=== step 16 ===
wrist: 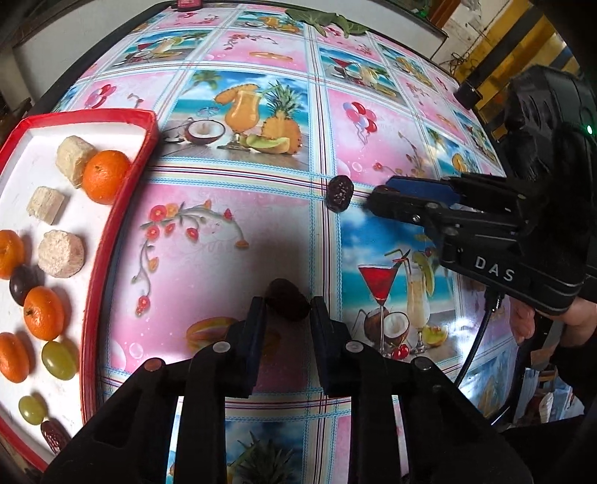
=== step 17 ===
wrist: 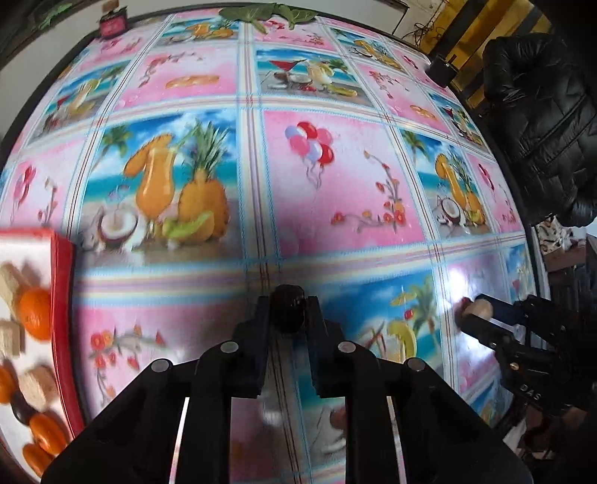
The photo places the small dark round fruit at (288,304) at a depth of 4 inches.
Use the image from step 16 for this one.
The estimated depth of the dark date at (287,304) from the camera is 5 inches.
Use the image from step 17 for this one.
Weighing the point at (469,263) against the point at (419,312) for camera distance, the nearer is the point at (419,312).
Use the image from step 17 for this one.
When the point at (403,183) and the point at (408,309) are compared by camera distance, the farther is the point at (403,183).
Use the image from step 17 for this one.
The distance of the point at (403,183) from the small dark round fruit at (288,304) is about 6 inches.
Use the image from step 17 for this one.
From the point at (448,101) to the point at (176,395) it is 21 inches.
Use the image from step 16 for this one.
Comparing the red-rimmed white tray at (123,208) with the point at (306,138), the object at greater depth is the point at (306,138).
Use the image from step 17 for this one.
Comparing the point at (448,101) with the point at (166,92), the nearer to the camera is the point at (166,92).
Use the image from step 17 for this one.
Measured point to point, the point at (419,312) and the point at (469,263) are 4 inches apart.
